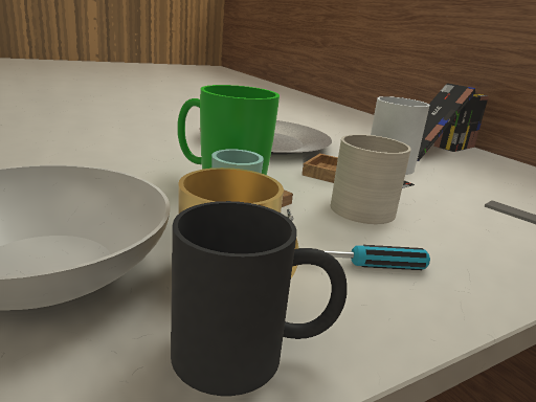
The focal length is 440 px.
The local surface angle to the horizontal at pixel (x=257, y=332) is 90 deg.
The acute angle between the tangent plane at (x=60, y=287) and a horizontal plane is 64 deg.
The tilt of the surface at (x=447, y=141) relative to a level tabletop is 90 deg.
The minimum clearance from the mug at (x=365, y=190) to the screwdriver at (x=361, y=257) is 8.5 centimetres.
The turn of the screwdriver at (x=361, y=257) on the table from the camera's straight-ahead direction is 85 deg.
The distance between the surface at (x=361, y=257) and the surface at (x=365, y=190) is 11.4 centimetres.
